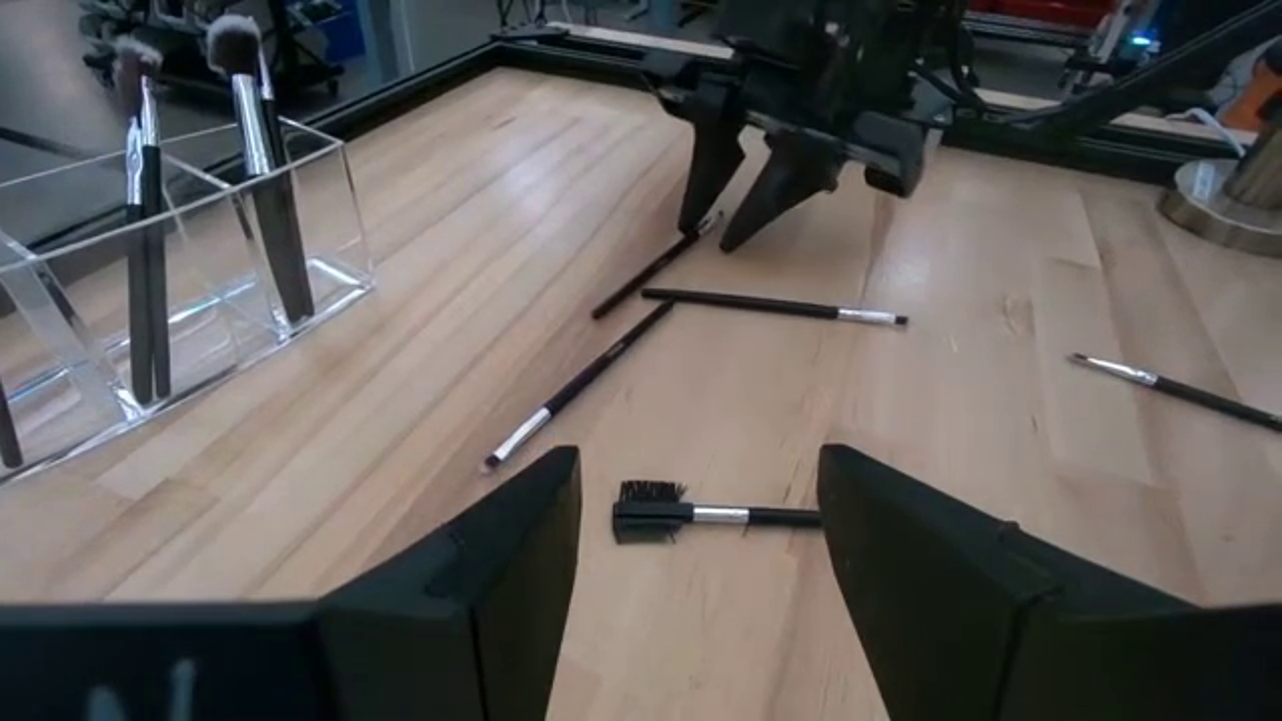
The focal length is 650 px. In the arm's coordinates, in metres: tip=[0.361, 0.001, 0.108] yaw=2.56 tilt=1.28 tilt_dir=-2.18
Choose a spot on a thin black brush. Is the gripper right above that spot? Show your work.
Thin black brush: at (597, 367)
Spot straight below the gripper: below the image
Error right in the image ≈ -0.024 m
Error up in the image ≈ 0.166 m
Image right, in the arm's axes = (cos(yaw), sin(yaw)) = (cos(2.56), sin(2.56)) = (-0.836, 0.549)
Image up, in the arm's axes = (-sin(yaw), cos(yaw)) = (-0.549, -0.836)
Move = error right × image right + error up × image up = -0.024 × (-0.836, 0.549) + 0.166 × (-0.549, -0.836) = (-0.071, -0.152) m
Target = tip + move = (0.361, 0.001) + (-0.071, -0.152) = (0.290, -0.151) m
Length of the move = √((-0.071)² + (-0.152)²) = 0.168 m
Lined up (within 0.02 m)? 0.168 ≥ 0.02, so no
